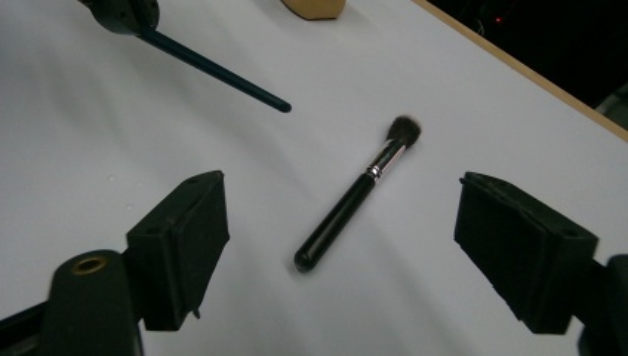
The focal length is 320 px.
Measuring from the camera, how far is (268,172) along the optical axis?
0.199m

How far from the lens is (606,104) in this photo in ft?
4.160

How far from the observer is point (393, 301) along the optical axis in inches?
6.37

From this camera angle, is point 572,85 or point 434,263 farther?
point 572,85

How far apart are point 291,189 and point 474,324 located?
0.122m

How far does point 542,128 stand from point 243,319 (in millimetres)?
328

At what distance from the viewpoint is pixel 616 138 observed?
1.096 ft

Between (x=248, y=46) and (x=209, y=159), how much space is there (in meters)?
0.140

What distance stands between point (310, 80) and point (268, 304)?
189 mm

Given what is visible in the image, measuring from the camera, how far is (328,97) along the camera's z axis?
0.264m

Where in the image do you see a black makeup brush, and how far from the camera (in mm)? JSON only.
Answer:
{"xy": [356, 200], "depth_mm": 186}

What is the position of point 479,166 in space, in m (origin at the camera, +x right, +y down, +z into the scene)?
(0.129, -0.009, 0.250)

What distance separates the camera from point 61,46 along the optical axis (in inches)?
9.08

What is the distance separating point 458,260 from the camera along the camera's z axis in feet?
0.615

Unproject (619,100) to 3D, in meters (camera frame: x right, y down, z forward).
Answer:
(1.185, -0.300, 1.239)

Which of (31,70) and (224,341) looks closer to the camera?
(224,341)

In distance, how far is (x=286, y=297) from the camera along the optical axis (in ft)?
0.498

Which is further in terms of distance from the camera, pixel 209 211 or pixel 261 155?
pixel 261 155
